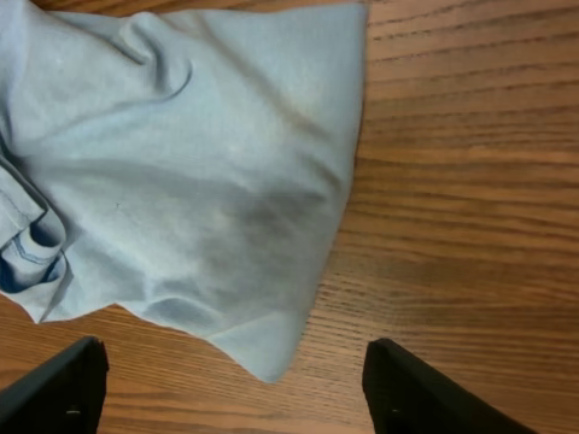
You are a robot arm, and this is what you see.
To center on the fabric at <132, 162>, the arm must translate left.
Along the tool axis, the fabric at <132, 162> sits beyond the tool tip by 12.7 centimeters.
